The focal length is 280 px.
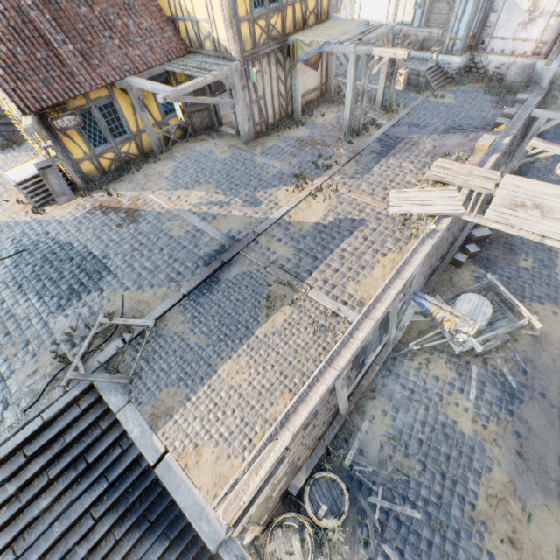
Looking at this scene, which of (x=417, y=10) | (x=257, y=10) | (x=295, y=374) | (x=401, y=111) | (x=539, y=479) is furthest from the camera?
(x=417, y=10)

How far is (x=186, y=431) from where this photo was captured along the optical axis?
5438mm

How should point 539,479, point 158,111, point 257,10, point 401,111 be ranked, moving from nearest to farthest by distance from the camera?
point 539,479
point 257,10
point 158,111
point 401,111

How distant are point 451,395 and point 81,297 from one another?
11.1 metres

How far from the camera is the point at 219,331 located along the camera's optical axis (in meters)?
6.74

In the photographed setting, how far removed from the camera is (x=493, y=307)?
902 centimetres

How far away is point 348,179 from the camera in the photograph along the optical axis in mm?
10062

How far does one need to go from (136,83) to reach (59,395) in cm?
1006

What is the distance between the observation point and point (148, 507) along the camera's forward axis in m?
6.18

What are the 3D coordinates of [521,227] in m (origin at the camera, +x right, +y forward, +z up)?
(6.57, 7.63, 1.44)

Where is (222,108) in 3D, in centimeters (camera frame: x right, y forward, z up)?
(-309, 1508, 926)

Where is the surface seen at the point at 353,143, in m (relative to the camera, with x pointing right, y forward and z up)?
(3.07, 11.63, 5.69)

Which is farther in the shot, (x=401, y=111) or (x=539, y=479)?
(x=401, y=111)

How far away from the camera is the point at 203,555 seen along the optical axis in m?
6.32

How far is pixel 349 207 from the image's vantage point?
910 centimetres

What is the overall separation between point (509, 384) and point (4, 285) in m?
15.4

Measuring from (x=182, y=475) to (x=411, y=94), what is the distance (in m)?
17.8

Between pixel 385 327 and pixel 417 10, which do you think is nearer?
pixel 385 327

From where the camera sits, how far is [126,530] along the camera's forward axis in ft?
19.4

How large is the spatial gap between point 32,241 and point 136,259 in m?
4.10

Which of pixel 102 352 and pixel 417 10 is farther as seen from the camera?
pixel 417 10

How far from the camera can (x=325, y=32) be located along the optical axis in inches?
425

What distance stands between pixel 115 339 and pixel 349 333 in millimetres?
5611
